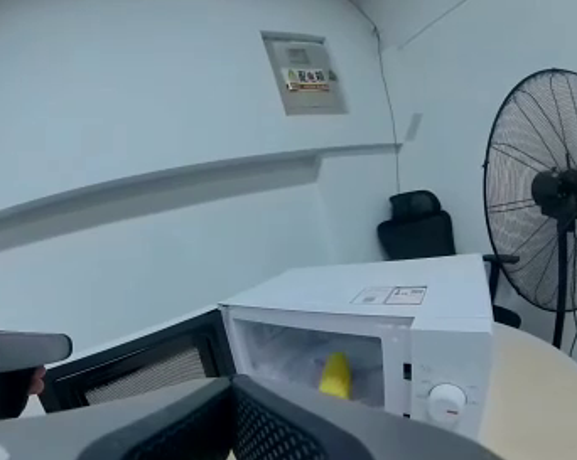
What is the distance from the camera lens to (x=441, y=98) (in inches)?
57.15

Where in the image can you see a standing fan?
(564, 197)

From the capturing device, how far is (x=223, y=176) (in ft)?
4.197

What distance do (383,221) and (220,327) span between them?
138.3 cm

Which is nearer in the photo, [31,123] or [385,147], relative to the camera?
[31,123]

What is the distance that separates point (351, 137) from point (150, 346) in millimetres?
1500

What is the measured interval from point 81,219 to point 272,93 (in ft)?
3.763

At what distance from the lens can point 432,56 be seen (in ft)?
4.635

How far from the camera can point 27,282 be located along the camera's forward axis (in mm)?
771

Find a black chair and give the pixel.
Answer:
(417, 219)

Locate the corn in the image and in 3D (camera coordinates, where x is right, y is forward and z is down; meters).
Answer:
(336, 378), at (0.098, 0.432, 0.271)

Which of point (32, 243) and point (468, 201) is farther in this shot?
point (468, 201)

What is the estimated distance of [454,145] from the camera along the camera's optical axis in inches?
57.28

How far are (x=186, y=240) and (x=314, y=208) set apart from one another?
2.484 feet

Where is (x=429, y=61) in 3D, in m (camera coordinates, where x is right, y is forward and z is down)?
(0.922, 1.440, -1.066)

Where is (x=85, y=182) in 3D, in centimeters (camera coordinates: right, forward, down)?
(-82.0, 84.2, -21.8)

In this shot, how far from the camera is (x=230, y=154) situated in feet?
3.778

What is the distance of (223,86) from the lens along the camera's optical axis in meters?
1.169

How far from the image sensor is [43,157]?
0.758 metres

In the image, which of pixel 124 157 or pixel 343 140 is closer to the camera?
pixel 124 157
